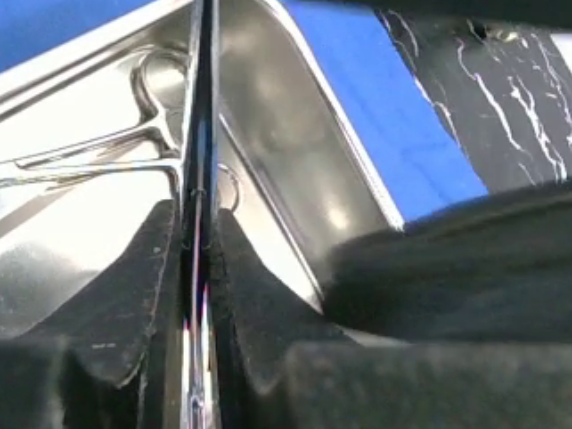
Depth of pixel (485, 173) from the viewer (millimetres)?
423 millimetres
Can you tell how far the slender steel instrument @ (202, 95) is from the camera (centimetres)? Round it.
12 centimetres
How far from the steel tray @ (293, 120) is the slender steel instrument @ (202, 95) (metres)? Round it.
0.14 metres
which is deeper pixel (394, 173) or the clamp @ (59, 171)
pixel (394, 173)
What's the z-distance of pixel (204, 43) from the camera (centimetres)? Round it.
12 centimetres
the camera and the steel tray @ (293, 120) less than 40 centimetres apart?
yes
